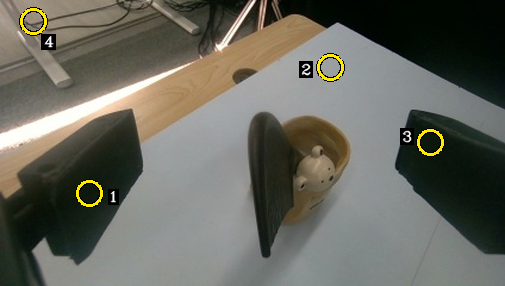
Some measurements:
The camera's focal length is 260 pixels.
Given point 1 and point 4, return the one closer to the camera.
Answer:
point 1
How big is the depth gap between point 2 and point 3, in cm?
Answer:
35.6
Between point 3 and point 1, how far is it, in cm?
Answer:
9.2
